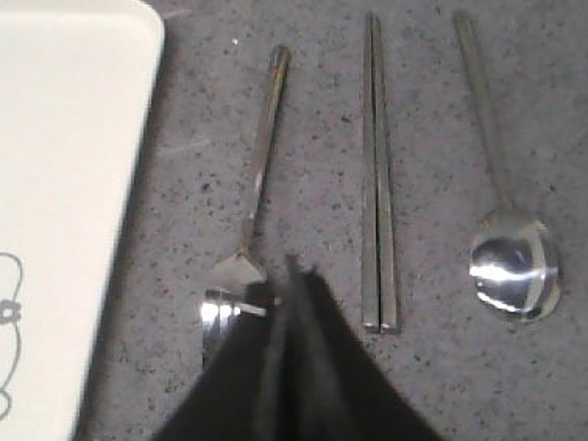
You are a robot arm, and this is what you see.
**Question:** Please say distance from gripper finger tip until the utensil @ column 381, row 309.
**Answer:** 7.9in.

**Question:** Please say distance from gripper finger tip until the spoon @ column 513, row 251.
**Answer:** 9.1in.

